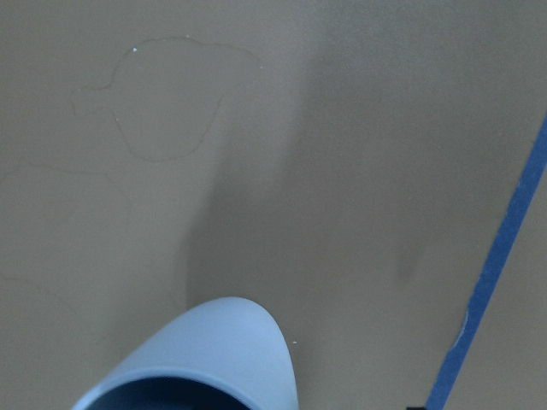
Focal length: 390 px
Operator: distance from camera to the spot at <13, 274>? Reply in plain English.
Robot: Looks like 23.3 cm.
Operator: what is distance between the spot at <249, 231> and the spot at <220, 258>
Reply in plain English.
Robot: Best guess: 2.2 cm.
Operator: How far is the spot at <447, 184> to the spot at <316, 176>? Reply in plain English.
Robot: Looks like 7.0 cm.
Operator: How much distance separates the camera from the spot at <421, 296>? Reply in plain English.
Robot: Its depth is about 21.8 cm.
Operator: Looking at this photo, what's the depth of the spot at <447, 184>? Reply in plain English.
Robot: Its depth is about 21.1 cm.
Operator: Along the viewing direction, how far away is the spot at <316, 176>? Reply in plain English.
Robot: The depth is 21.6 cm.
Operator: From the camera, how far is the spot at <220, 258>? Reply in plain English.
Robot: 22.4 cm.
